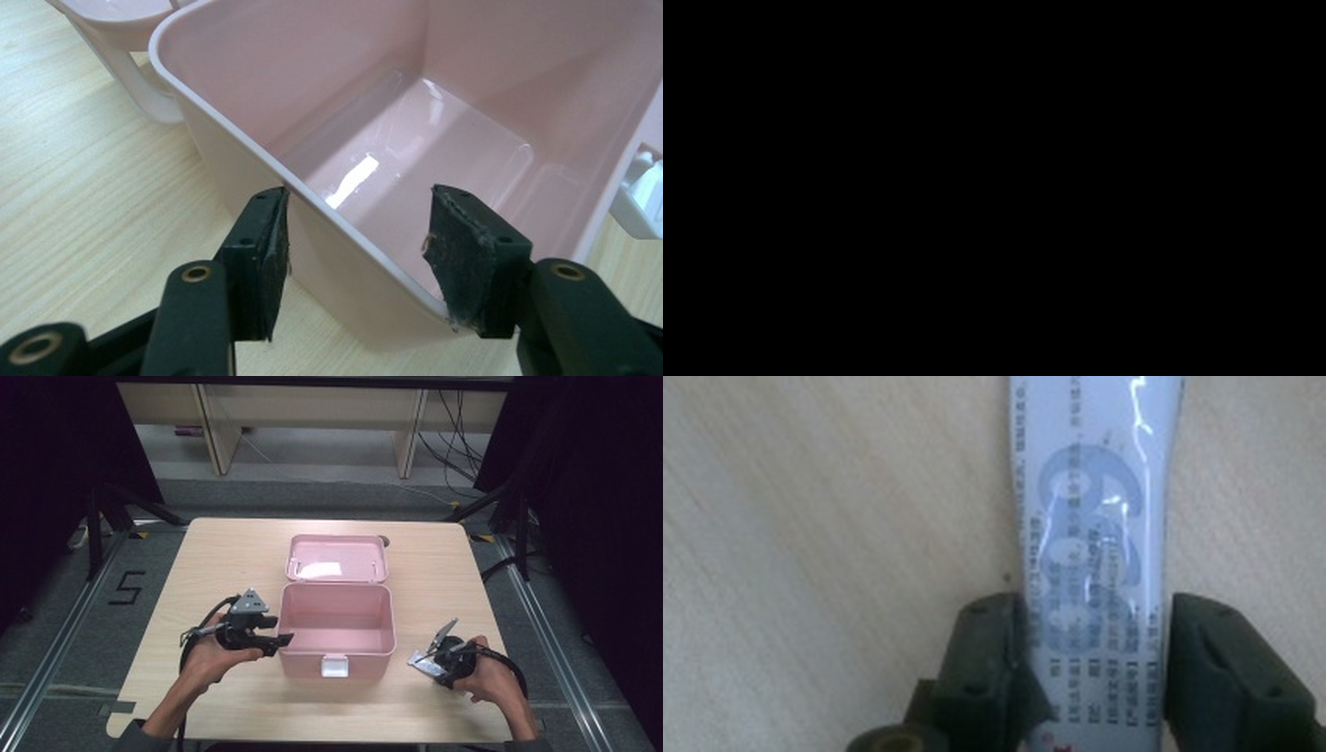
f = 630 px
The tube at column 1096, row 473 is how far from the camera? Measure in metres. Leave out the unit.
0.085
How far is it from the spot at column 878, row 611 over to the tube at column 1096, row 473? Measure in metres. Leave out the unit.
0.050
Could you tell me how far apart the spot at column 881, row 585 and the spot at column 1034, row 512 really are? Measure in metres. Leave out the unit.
0.039
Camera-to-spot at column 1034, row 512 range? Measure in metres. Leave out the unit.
0.087
